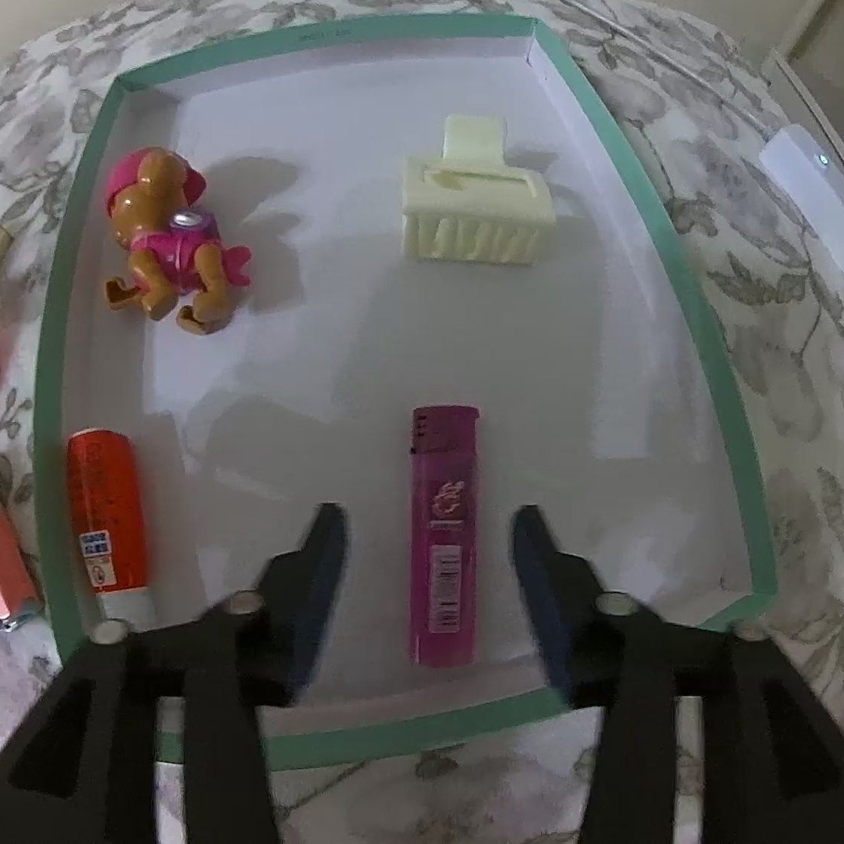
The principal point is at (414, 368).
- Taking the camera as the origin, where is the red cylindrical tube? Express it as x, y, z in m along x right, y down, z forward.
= (-0.096, 0.040, 0.113)
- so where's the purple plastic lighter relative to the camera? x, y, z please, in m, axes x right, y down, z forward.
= (0.006, 0.041, 0.128)
